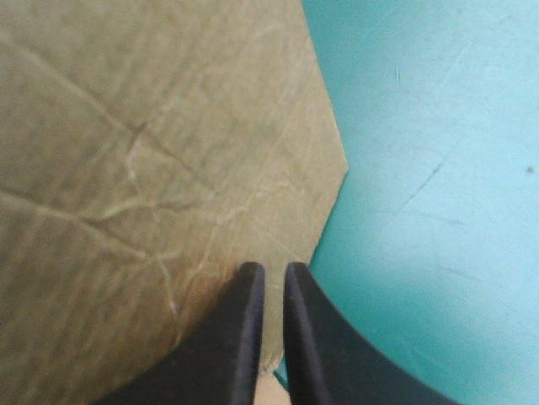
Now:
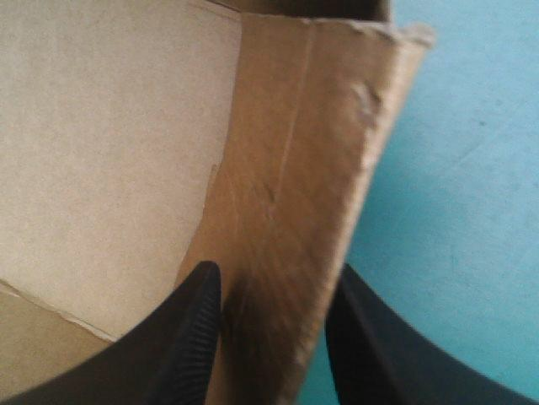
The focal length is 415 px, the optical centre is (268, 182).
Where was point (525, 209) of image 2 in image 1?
[452, 16]
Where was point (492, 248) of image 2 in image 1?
[427, 51]
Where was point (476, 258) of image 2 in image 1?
[414, 61]
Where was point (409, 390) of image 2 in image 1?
on the gripper
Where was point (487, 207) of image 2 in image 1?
[422, 19]
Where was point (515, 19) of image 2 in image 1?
out of view
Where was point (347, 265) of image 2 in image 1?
on the gripper
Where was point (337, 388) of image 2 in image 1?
on the gripper
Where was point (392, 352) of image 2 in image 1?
on the gripper
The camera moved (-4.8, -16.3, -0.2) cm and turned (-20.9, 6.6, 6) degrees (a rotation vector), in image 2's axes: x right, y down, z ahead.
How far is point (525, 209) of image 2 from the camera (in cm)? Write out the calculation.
Match in image 1: (452, 16)
Lens distortion: small
Corrected for the turn = (452, 16) rotated by (20.9, -6.6, -6) degrees = (406, -208)
Disparity in y = -208 - 209 = -417 px
Pixels from centre = -208 - 182 = -390 px
Depth = (focal length * move down - pixels from centre * move ahead) / disparity = (415 * (-16.3) - (-390) * (-0.2)) / (-417) = (-6764.5 - 78) / (-417) = -6842.5 / (-417) = 16.4 cm
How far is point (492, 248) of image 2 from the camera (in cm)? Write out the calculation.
Match in image 1: (427, 51)
Lens distortion: small
Corrected for the turn = (427, 51) rotated by (20.9, -6.6, -6) degrees = (376, -155)
Disparity in y = -155 - 248 = -403 px
Pixels from centre = -155 - 182 = -337 px
Depth = (focal length * move down - pixels from centre * move ahead) / disparity = (415 * (-16.3) - (-337) * (-0.2)) / (-403) = (-6764.5 - 67.4) / (-403) = -6831.9 / (-403) = 17.0 cm
